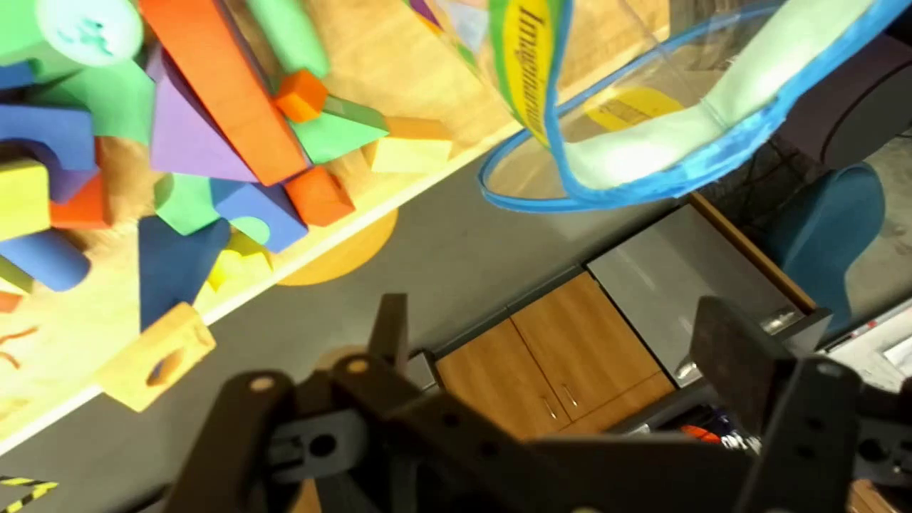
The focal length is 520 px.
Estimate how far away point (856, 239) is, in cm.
236.1
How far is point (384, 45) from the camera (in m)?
0.444
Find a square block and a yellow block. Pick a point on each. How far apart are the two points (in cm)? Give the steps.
Square block: at (302, 91), depth ≈ 38.1 cm
Yellow block: at (413, 150), depth ≈ 48.2 cm
Gap across the image ≈ 7.6 cm
Depth gap = 48.2 − 38.1 = 10.1 cm
Total distance = √(gap across the image² + depth gap²) = √(7.6² + 10.1²) = 12.6 cm
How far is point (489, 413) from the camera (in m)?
2.393
